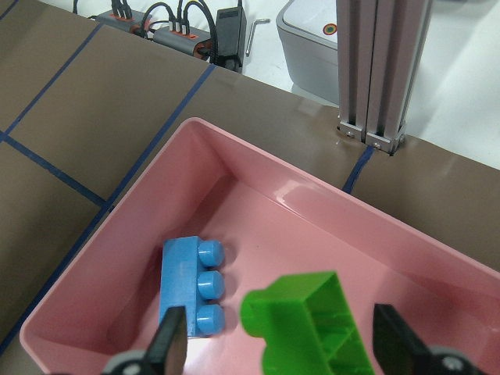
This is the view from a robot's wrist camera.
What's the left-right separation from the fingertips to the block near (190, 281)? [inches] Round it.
left 3 in

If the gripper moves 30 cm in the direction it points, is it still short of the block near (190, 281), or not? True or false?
false

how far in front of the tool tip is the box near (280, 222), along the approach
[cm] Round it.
about 23 cm

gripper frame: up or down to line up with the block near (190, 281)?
down

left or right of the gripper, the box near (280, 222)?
right

